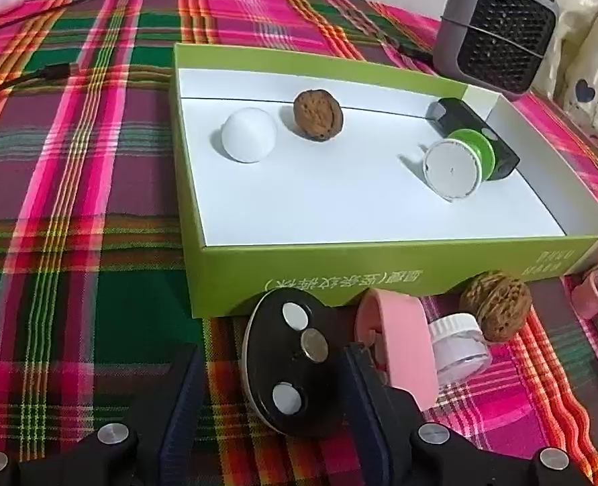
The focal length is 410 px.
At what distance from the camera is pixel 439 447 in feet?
0.238

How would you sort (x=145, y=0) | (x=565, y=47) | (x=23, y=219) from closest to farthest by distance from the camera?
(x=23, y=219) < (x=145, y=0) < (x=565, y=47)

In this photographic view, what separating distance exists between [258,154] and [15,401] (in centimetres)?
14.4

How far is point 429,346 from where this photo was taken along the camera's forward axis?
0.124m

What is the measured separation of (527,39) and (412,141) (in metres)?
0.206

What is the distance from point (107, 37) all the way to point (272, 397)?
286 mm

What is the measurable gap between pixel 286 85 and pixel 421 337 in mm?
168

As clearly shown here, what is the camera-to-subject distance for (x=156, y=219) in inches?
6.23

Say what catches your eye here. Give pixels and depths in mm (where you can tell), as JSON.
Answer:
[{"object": "black disc", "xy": [296, 374], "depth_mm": 110}, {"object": "white cap", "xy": [458, 348], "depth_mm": 125}, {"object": "pink ring", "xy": [396, 341]}]

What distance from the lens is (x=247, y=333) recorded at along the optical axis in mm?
112

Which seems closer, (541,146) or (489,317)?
(489,317)

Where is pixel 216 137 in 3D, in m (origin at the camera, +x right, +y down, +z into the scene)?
(-0.041, -0.053, 0.201)

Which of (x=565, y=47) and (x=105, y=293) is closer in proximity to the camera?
(x=105, y=293)

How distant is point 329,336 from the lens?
4.80 inches

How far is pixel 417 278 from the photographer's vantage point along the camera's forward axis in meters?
0.148

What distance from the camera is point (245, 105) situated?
8.95 inches

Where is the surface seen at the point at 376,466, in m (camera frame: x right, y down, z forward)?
(0.017, 0.046, 0.075)

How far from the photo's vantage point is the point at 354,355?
106 mm
